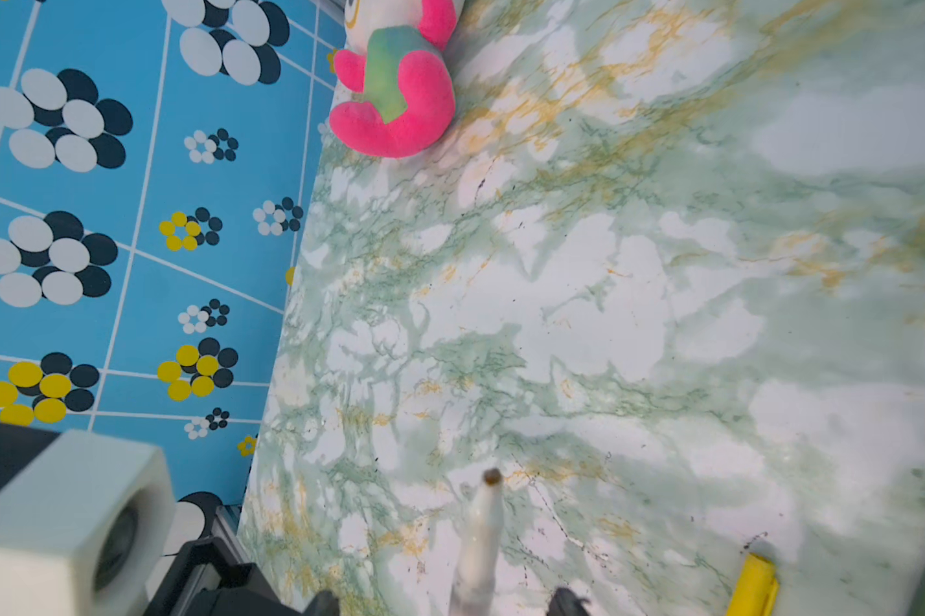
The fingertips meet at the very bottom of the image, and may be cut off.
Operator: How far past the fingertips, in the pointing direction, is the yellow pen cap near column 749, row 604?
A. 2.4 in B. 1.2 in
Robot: A
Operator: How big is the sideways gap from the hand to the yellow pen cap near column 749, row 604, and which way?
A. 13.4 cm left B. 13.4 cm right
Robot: B
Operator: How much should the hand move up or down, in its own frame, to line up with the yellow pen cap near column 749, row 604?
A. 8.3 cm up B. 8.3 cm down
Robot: B
